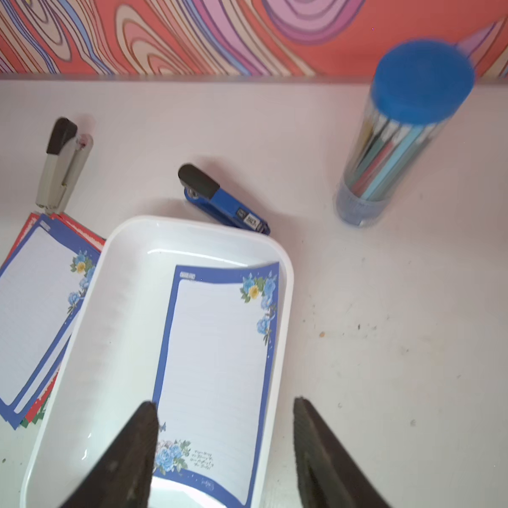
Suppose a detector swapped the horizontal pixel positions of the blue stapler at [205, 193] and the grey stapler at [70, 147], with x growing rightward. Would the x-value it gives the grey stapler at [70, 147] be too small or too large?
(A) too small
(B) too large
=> (B)
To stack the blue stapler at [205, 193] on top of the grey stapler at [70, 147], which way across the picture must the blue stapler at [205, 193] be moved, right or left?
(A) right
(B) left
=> (B)
